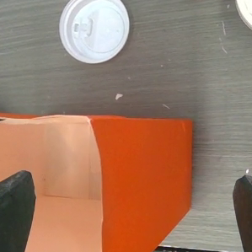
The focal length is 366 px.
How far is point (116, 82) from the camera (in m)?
0.474
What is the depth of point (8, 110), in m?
0.531
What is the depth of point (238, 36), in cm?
42.3
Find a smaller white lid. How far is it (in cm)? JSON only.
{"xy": [94, 25], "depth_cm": 47.2}
